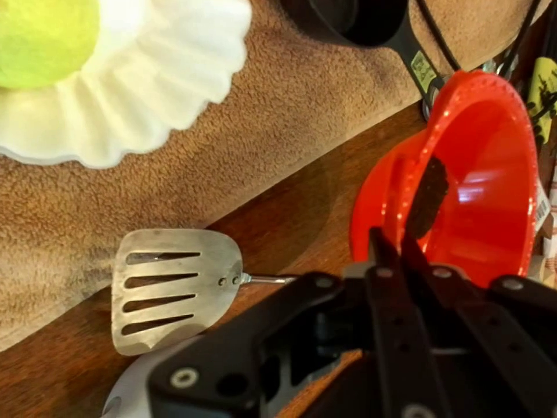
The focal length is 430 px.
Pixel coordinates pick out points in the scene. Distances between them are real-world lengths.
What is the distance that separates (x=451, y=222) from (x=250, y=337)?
0.562ft

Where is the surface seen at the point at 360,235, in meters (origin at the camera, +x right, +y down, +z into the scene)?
(0.035, 0.012, 0.181)

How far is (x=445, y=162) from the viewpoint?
0.22 meters

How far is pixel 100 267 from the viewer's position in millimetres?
235

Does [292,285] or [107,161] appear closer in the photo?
[292,285]

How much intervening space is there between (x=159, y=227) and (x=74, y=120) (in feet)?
0.25

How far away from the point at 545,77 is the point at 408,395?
447 millimetres

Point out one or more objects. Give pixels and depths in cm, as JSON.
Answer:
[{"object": "red plastic bowl", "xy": [484, 174], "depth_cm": 21.8}, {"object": "slotted turner", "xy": [176, 250], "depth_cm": 23.3}]

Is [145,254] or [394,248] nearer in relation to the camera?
[394,248]

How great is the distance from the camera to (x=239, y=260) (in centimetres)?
27.9

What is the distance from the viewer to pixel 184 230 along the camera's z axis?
234 millimetres

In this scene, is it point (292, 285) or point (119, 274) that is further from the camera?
point (119, 274)

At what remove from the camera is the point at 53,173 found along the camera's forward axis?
219mm

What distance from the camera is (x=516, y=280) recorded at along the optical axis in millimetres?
116

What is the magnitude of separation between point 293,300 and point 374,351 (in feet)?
0.10

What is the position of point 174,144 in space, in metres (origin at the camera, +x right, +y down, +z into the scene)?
(-0.058, -0.037, 0.246)

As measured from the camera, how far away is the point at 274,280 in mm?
301

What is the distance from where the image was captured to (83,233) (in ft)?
0.74
